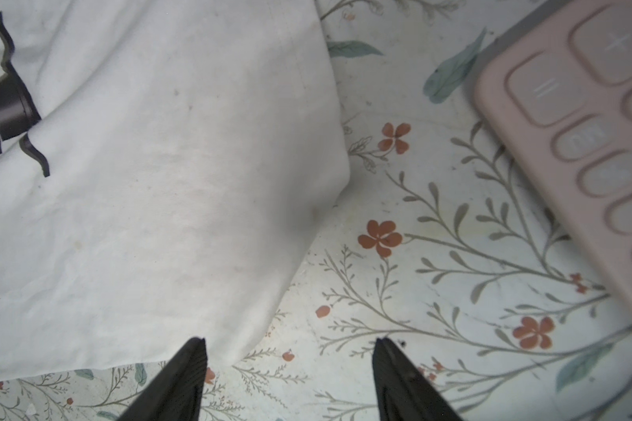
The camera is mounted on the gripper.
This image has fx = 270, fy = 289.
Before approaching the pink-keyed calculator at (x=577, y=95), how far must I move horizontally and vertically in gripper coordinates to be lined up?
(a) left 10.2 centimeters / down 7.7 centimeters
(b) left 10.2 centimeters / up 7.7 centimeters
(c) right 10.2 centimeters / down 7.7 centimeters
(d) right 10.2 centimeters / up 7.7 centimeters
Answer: d
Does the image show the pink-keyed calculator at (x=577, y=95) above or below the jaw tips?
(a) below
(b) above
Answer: b
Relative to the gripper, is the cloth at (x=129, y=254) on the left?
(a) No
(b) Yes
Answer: b
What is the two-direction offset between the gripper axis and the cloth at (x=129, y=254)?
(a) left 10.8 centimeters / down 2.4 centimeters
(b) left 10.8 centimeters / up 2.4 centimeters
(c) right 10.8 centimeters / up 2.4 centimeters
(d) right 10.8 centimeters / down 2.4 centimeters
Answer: a
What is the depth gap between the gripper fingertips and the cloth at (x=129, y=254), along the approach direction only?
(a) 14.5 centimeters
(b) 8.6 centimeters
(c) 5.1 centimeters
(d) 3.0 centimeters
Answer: b
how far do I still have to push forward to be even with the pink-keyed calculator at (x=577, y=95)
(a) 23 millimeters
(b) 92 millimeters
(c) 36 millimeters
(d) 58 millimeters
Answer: c
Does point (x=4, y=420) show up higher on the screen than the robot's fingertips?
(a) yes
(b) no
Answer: b
